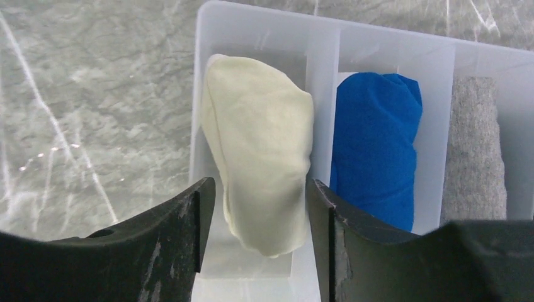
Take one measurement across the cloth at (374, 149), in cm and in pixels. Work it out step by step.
Real span ≈ 5.1 cm
Edge pixels: (333, 147), (416, 153)
Apparent span = √((416 - 333)² + (153 - 147)²) = 83 px
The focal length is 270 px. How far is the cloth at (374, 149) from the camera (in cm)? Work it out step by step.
Depth = focal length × real span / apparent span = 270 × 5.1 / 83 = 16.6 cm
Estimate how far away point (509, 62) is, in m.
0.180
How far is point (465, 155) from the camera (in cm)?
17.9
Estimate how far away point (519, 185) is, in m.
0.186
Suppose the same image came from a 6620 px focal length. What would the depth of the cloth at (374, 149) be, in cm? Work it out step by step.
Depth = focal length × real span / apparent span = 6620 × 5.1 / 83 = 406.8 cm
